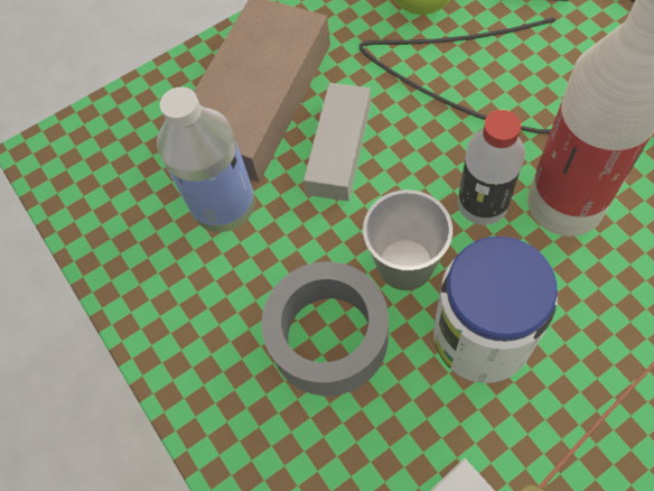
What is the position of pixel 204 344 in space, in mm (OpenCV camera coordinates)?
(-113, 92, 647)

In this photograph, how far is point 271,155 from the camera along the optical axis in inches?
28.49

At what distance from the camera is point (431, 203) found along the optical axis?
611 millimetres

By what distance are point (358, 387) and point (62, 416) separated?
0.91m

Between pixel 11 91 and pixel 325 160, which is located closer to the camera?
pixel 325 160

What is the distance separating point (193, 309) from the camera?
0.66 m

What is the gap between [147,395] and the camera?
2.067ft

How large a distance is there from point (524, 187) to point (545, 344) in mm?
164

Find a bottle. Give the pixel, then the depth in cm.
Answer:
(492, 168), 59.1 cm

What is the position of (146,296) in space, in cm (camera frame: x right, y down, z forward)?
(-17.3, 4.9, 67.3)

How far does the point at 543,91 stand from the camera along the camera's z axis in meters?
0.74

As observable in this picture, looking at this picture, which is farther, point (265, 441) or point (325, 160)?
point (325, 160)

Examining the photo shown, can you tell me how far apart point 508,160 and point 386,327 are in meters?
0.18

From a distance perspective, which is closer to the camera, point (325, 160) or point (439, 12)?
point (325, 160)

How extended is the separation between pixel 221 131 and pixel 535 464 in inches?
15.26

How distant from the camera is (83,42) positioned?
5.694 ft

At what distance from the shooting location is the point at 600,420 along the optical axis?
0.44 m

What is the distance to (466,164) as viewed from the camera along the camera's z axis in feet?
2.02

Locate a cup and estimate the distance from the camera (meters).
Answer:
(407, 237), 0.667 meters
